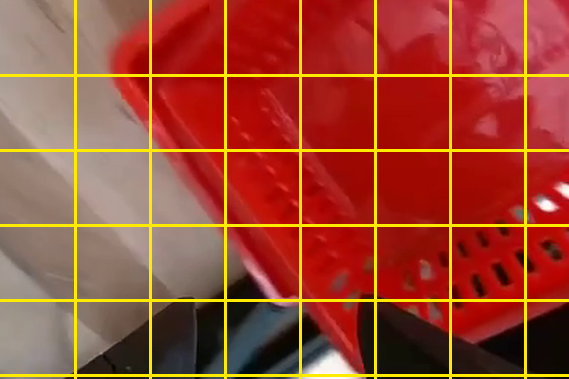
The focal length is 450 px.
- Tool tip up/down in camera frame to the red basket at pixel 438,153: up
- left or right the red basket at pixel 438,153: right
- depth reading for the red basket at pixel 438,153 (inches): 7.2
